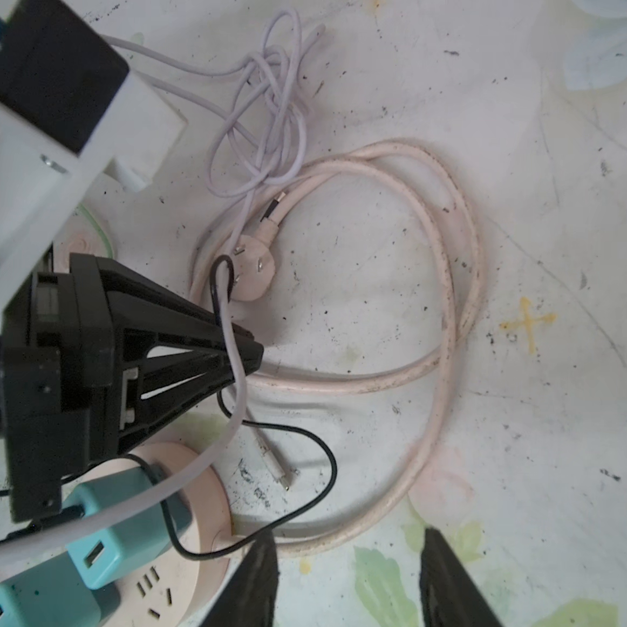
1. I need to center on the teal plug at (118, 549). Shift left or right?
Left
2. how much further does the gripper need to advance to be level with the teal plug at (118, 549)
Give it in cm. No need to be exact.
4 centimetres
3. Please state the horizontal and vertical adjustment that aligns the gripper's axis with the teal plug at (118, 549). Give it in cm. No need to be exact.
Left: 10 centimetres / down: 6 centimetres
